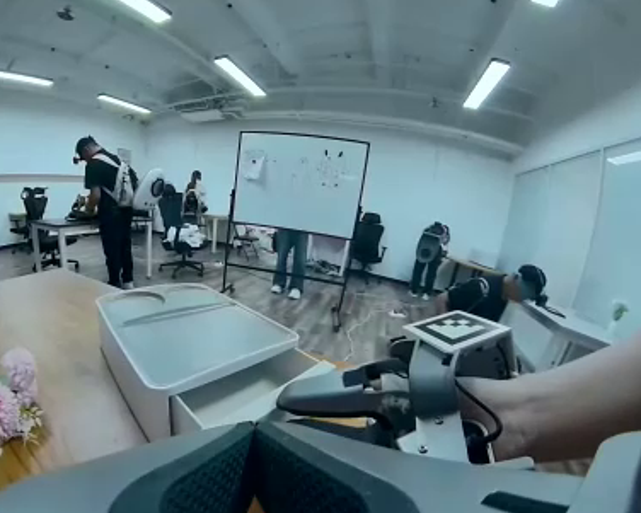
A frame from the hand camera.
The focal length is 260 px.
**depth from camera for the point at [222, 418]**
222mm.

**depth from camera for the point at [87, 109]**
3819mm.

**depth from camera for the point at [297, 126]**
5161mm.

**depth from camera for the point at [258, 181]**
2497mm.

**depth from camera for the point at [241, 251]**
4843mm.

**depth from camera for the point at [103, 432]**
161mm.

